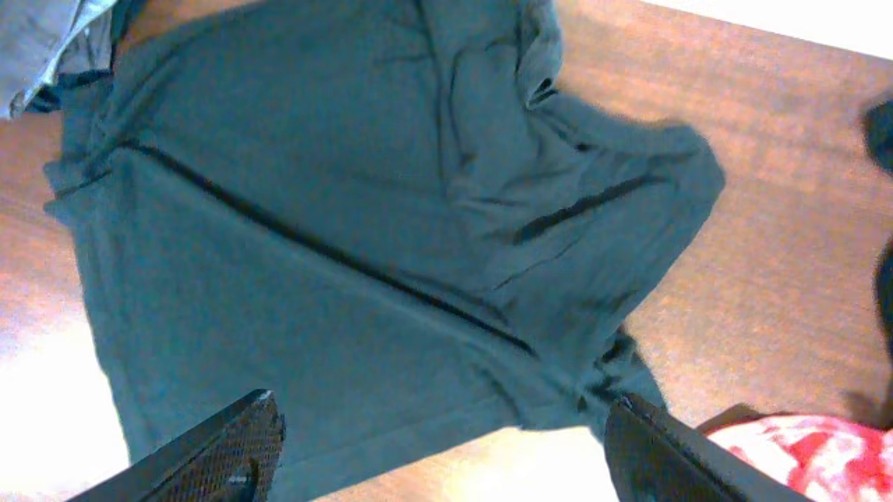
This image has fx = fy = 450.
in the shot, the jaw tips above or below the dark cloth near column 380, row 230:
below
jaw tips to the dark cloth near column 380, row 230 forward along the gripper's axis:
33.9 centimetres
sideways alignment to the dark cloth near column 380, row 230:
6.3 centimetres left
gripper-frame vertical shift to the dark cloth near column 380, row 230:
9.6 centimetres down
